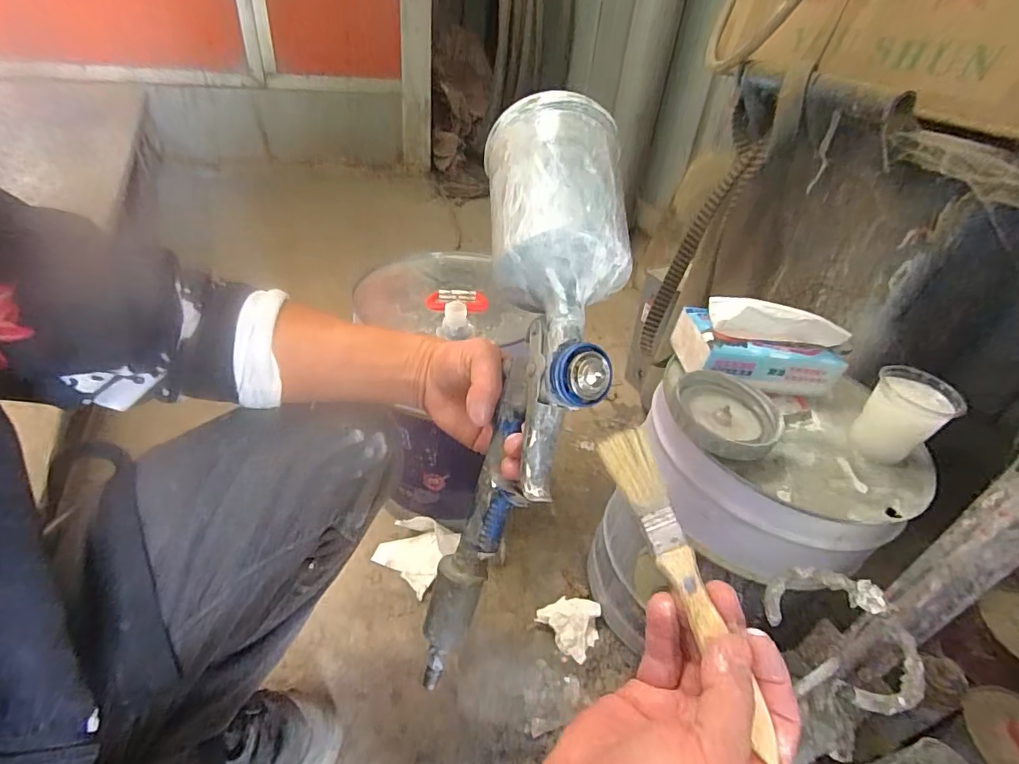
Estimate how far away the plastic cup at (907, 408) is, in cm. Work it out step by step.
Edges: (927, 372), (880, 463)
Actual size ≈ 9.8 cm
Size in pixels = √((927 - 880)² + (463 - 372)²) = 102 px
Focal length ≈ 510 px
Depth = focal length × actual size / size in pixels = 510 × 9.8 / 102 = 49.0 cm
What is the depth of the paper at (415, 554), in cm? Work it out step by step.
Edges: (459, 534), (416, 599)
Actual size ≈ 11.3 cm
Size in pixels = √((459 - 416)² + (599 - 534)²) = 78 px
Depth = focal length × actual size / size in pixels = 510 × 11.3 / 78 = 73.9 cm
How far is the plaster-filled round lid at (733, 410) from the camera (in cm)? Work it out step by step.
Edges: (673, 416), (782, 416)
Actual size ≈ 10.4 cm
Size in pixels = 782 - 673 = 109 px
Depth = focal length × actual size / size in pixels = 510 × 10.4 / 109 = 48.7 cm
